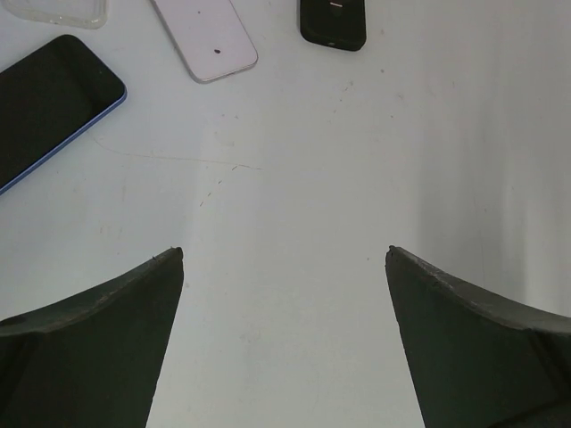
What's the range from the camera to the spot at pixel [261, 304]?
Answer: Roughly 31cm
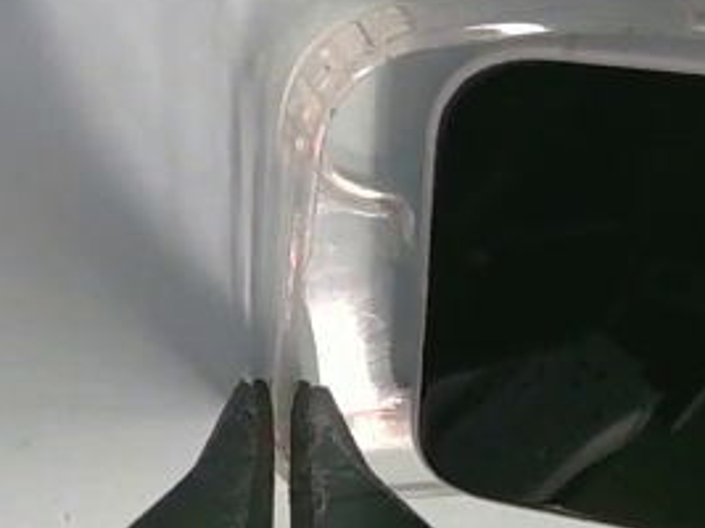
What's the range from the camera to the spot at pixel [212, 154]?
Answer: Roughly 13cm
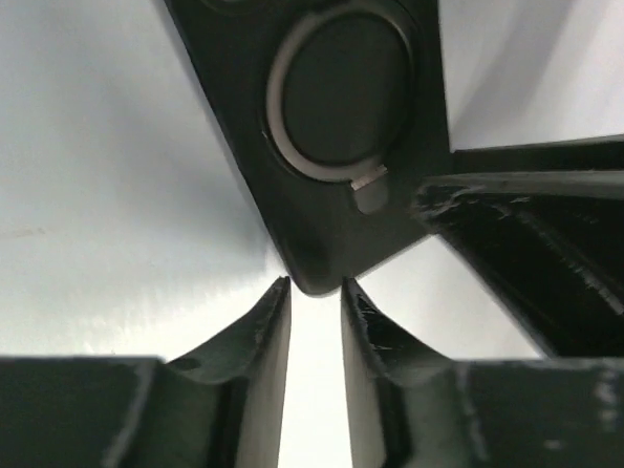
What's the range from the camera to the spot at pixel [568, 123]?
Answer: Roughly 20cm
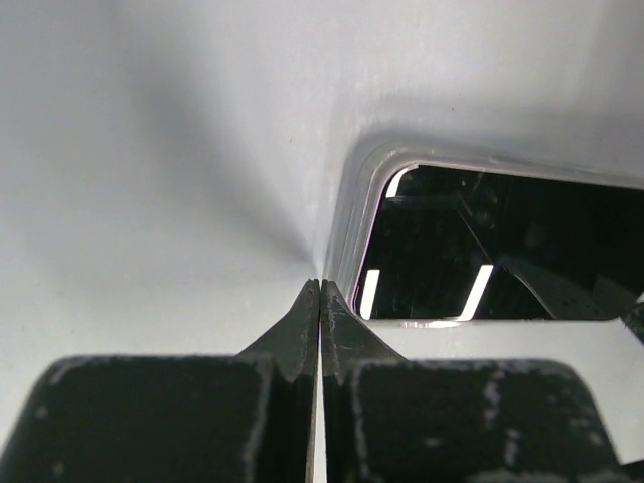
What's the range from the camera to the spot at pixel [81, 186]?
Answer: Roughly 12cm
